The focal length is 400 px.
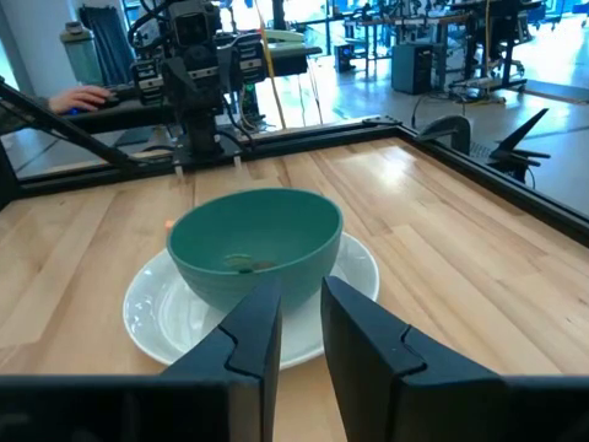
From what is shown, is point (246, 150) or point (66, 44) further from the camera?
point (66, 44)

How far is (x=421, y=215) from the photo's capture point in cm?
49.5

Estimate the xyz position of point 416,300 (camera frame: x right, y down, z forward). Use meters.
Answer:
(0.106, 0.070, 0.355)

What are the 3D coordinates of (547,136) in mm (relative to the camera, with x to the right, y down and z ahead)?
(2040, -678, 3321)

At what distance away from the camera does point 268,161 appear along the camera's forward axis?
28.86 inches

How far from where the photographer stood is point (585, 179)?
2.573 metres

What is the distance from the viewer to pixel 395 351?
0.066m

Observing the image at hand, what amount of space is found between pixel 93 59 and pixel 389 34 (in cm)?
466.6

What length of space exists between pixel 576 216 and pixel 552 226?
2.3 centimetres

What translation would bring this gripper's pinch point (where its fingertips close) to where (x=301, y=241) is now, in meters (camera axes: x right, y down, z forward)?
(0.002, 0.001, 0.278)

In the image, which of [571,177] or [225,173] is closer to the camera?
[225,173]

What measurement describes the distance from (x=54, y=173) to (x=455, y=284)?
724 millimetres

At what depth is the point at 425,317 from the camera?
1.095 feet

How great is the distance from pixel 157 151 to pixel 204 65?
1.037 ft

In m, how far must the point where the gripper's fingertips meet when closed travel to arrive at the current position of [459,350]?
0.237

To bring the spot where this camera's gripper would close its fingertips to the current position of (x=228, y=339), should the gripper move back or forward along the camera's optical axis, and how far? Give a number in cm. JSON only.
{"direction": "back", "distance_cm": 4.1}

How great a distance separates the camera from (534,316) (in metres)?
0.326

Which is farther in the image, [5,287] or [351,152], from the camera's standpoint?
[351,152]

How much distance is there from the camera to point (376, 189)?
1.887 ft

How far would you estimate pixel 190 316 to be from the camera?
351 millimetres

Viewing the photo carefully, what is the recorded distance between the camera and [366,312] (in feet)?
0.270

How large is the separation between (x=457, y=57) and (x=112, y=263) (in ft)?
17.312

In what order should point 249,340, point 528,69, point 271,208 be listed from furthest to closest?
point 528,69
point 271,208
point 249,340

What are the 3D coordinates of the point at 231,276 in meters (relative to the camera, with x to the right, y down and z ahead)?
(-0.045, 0.040, 0.281)

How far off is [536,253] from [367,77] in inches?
209.09

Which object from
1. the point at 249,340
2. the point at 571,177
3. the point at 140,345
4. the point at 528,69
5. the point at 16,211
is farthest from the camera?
the point at 528,69

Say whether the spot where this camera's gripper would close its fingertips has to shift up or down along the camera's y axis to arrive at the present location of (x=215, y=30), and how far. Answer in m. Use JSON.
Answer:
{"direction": "up", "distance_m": 0.287}
